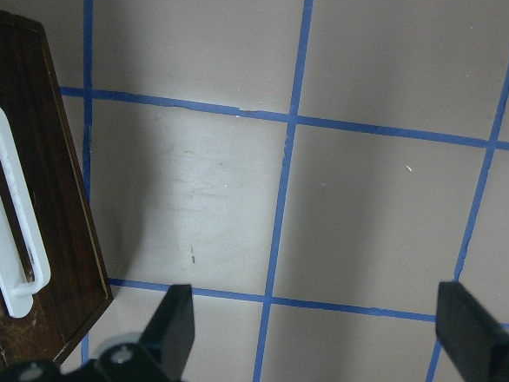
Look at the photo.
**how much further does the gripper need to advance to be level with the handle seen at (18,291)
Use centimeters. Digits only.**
16.4

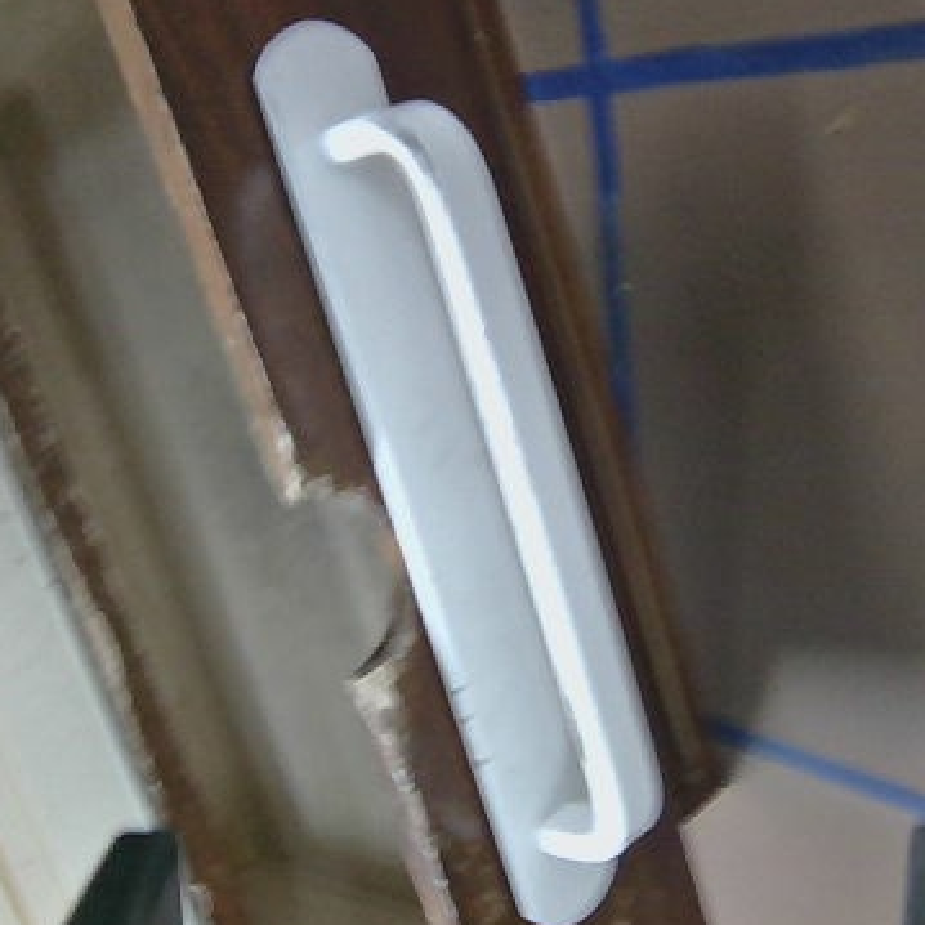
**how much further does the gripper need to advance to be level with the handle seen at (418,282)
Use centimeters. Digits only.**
10.9

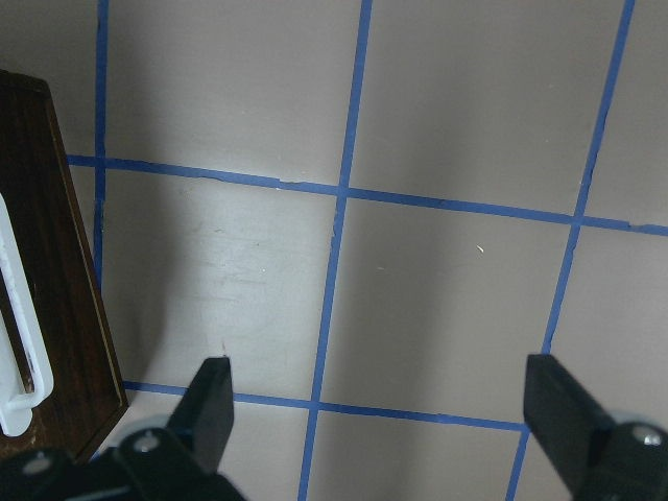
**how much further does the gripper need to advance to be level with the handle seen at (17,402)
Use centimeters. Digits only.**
16.0

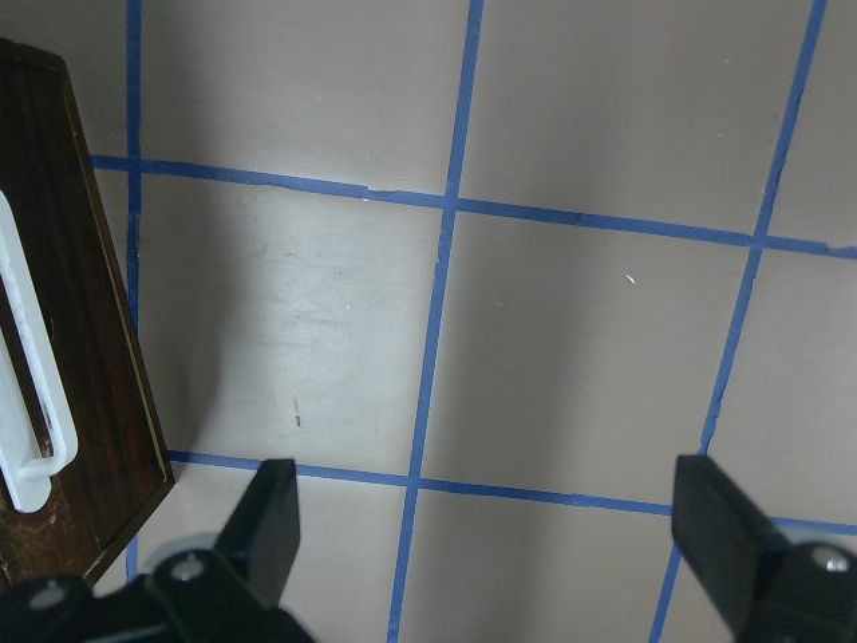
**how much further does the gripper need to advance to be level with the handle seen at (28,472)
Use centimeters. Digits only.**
16.3

